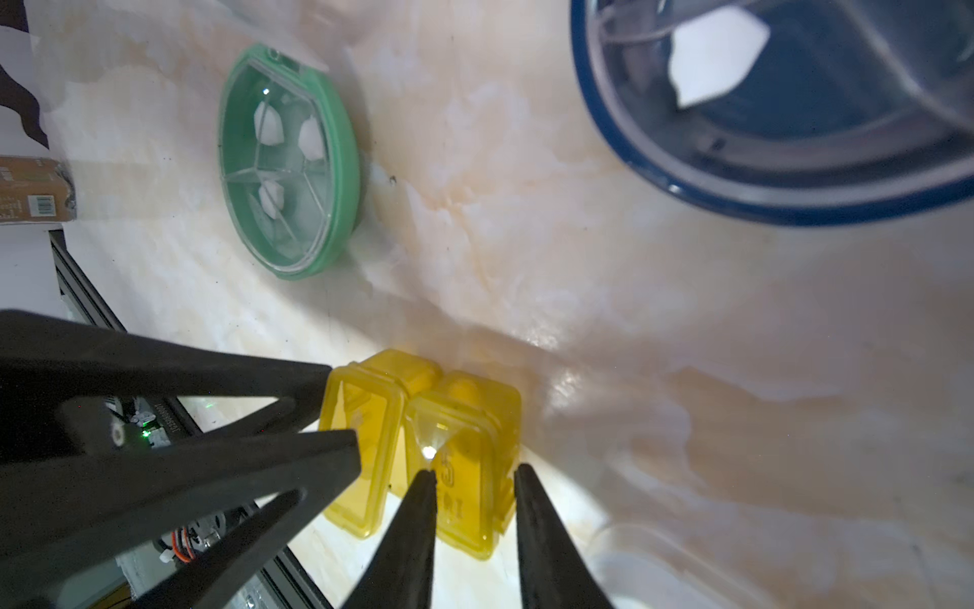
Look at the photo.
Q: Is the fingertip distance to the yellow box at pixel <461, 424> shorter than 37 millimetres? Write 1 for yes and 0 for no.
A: 1
